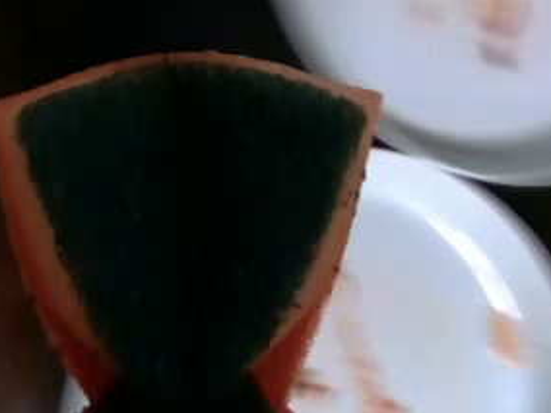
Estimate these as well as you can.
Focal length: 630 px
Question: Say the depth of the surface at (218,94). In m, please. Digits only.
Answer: 0.097

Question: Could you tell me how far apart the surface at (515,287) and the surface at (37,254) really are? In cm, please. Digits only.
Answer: 20.8

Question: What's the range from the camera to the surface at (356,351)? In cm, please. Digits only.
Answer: 23.9

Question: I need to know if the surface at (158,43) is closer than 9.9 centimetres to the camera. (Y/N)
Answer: N

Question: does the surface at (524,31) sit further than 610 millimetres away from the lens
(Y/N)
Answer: N

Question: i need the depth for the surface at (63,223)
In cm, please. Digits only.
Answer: 8.9

